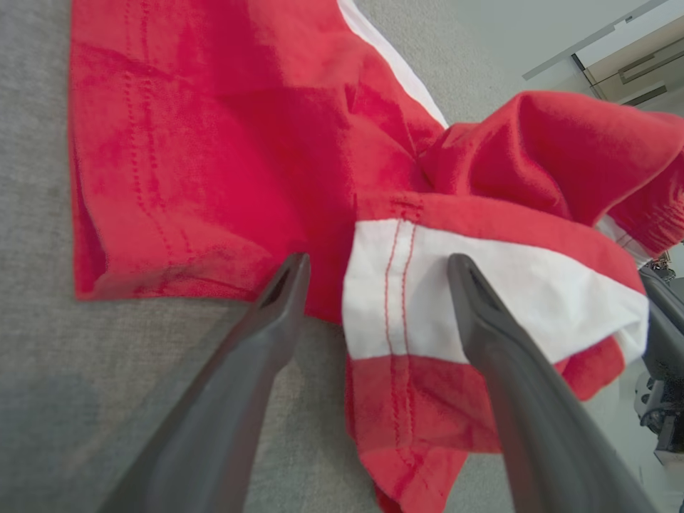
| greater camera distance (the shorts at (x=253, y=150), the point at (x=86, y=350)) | shorts at (x=253, y=150) |
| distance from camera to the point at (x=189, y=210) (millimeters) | 98 |
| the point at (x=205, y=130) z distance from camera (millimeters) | 106 |
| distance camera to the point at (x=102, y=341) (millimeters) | 88 |
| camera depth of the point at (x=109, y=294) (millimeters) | 88 |
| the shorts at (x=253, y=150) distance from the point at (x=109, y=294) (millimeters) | 56 |
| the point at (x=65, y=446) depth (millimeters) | 83 |
